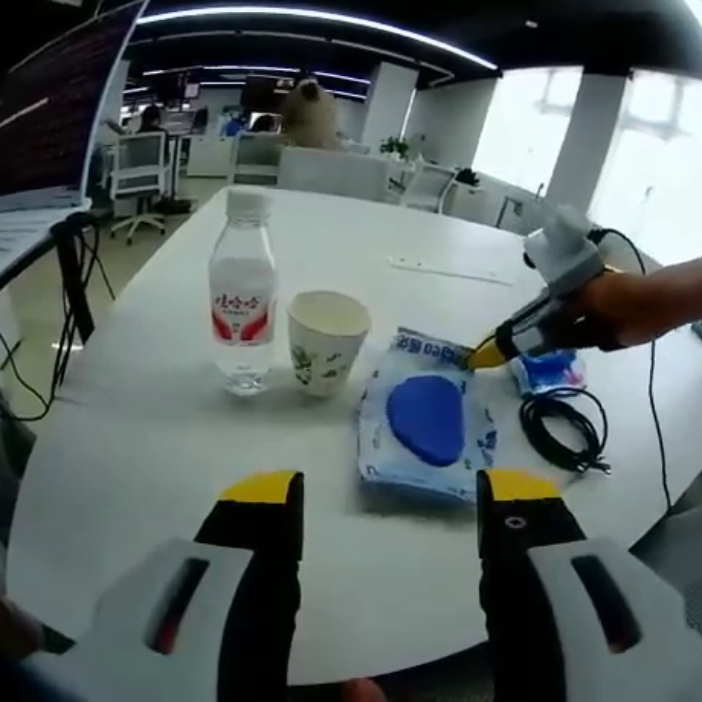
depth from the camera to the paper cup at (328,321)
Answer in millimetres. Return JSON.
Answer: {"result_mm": 286}
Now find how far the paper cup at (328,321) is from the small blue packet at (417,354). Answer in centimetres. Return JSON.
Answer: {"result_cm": 12}
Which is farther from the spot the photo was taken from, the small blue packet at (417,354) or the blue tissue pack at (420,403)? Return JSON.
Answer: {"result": "small blue packet"}
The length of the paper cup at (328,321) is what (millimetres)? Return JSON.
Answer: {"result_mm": 94}
